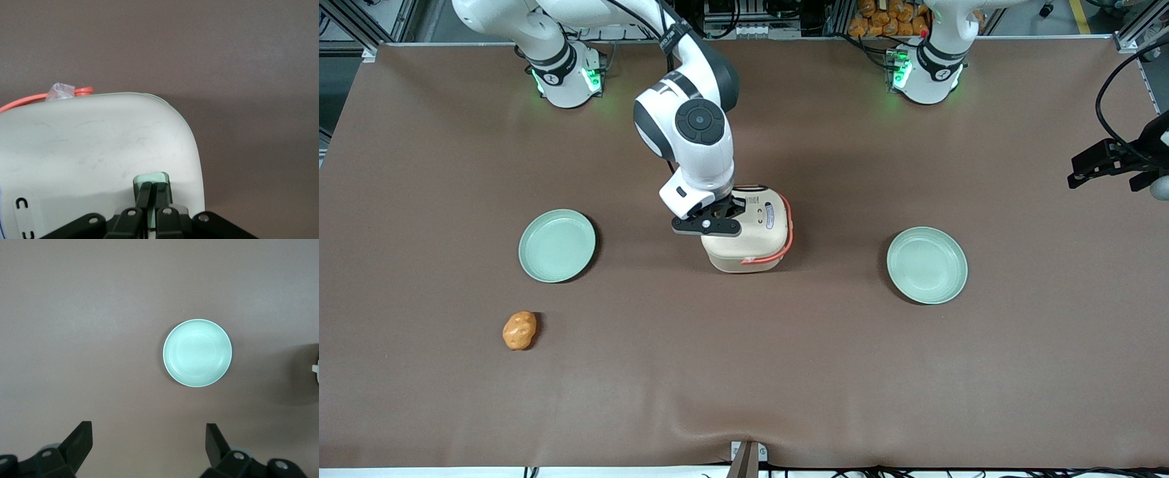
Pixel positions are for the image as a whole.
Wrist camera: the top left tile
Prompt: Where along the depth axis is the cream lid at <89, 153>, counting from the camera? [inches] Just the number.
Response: 6.0

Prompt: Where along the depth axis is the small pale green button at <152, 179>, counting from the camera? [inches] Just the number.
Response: 6.1

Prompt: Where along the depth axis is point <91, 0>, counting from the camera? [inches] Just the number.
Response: 12.3

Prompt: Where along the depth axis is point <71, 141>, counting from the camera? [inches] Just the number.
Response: 6.0

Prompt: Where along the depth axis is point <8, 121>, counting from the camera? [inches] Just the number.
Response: 6.2

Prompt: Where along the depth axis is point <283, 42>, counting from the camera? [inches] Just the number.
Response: 12.4

